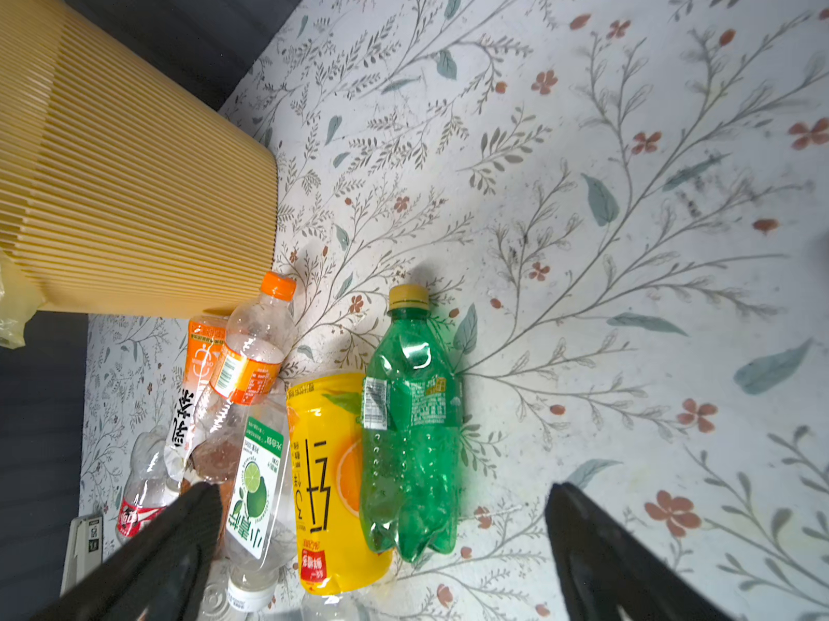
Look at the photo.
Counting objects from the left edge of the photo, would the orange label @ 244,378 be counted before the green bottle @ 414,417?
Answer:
yes
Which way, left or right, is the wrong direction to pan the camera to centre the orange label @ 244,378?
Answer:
right
